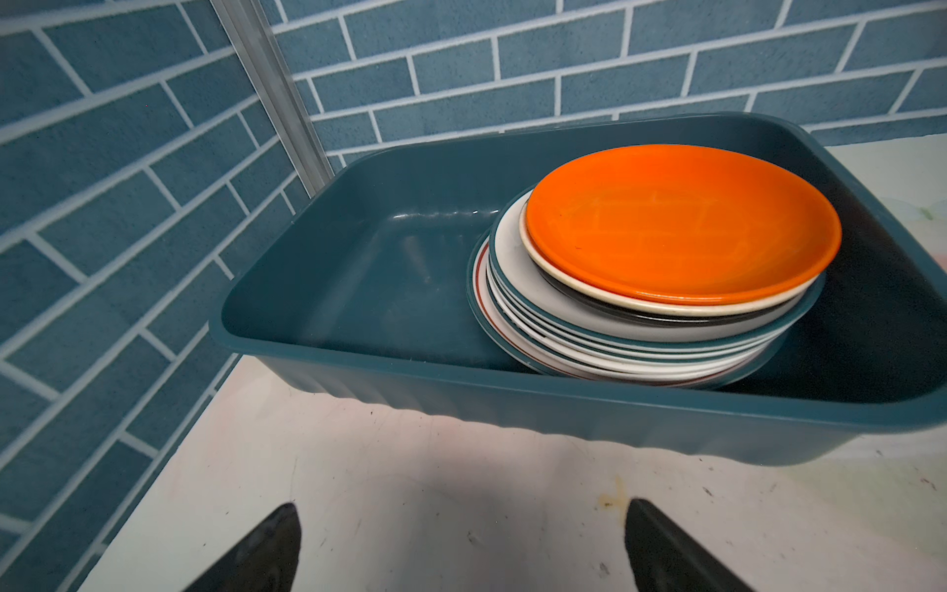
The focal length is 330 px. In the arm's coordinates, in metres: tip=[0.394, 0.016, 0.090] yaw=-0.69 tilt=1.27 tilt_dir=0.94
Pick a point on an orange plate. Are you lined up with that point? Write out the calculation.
Orange plate: at (675, 225)
Spot straight below the gripper: (487, 580)
Offset right in the image ≈ 0.130 m
Offset up in the image ≈ 0.147 m
Image right, in the arm's axes = (cos(yaw), sin(yaw)) = (cos(-0.69), sin(-0.69)) = (0.771, -0.637)
Image up, in the arm's axes = (-sin(yaw), cos(yaw)) = (0.637, 0.771)
Move = offset right × image right + offset up × image up = 0.130 × (0.771, -0.637) + 0.147 × (0.637, 0.771) = (0.194, 0.031) m
Goal = tip + move = (0.394, 0.016) + (0.194, 0.031) = (0.588, 0.047) m
Distance to move = √(0.194² + 0.031²) = 0.196 m
Lined up (within 0.02 m)? 0.196 ≥ 0.02, so no
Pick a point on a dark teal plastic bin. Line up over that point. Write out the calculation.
Dark teal plastic bin: at (350, 311)
Spot straight below the gripper: (487, 580)
Offset right in the image ≈ -0.109 m
Offset up in the image ≈ 0.185 m
Image right, in the arm's axes = (cos(yaw), sin(yaw)) = (cos(-0.69), sin(-0.69)) = (0.771, -0.637)
Image up, in the arm's axes = (-sin(yaw), cos(yaw)) = (0.637, 0.771)
Move = offset right × image right + offset up × image up = -0.109 × (0.771, -0.637) + 0.185 × (0.637, 0.771) = (0.034, 0.212) m
Goal = tip + move = (0.394, 0.016) + (0.034, 0.212) = (0.428, 0.228) m
Distance to move = √(0.034² + 0.212²) = 0.215 m
Lined up to begin with (within 0.02 m)? 0.215 ≥ 0.02, so no
